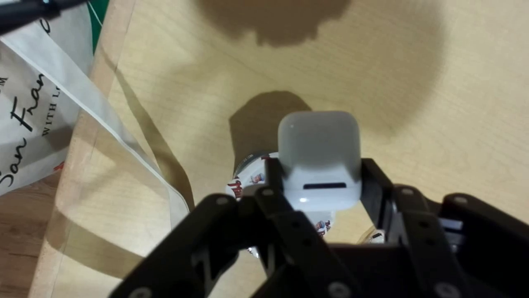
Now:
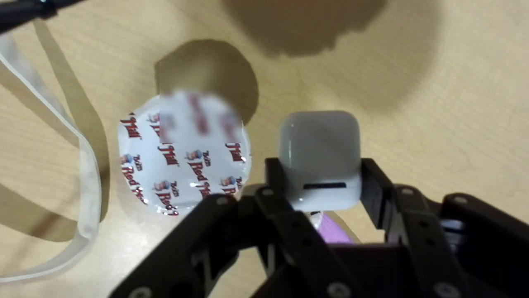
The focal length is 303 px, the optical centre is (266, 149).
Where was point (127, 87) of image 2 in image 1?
[207, 142]
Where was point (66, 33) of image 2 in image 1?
[153, 102]
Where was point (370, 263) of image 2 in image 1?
on the gripper
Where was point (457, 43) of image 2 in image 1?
[491, 67]
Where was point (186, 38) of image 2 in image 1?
[255, 92]
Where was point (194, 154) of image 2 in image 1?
hidden
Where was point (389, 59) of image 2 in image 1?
[431, 89]
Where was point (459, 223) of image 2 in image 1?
on the gripper
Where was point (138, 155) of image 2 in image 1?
hidden
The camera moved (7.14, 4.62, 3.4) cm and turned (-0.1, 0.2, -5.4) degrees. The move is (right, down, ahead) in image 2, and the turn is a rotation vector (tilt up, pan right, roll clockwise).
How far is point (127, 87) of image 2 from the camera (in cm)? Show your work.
In image 1: (207, 142)
Lens distortion: small
Corrected for the turn = (207, 142) rotated by (0.1, -0.2, 5.4) degrees = (207, 136)
Parallax in x = 207 - 127 = 80 px
Pixels from centre = 207 - 266 = -59 px
Depth = (focal length · move right - pixels from centre · move ahead) / parallax = (303 · 7.14 - (-59) · 3.4) / 80 = (2163.42 - (-200.6)) / 80 = 2364.02 / 80 = 29.6 cm
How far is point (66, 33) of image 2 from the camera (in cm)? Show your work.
In image 1: (153, 102)
Lens distortion: small
Corrected for the turn = (153, 102) rotated by (0.1, -0.2, 5.4) degrees = (157, 91)
Parallax in x = 157 - 66 = 91 px
Pixels from centre = 157 - 266 = -109 px
Depth = (focal length · move right - pixels from centre · move ahead) / parallax = (303 · 7.14 - (-109) · 3.4) / 91 = (2163.42 - (-370.6)) / 91 = 2534.02 / 91 = 27.8 cm
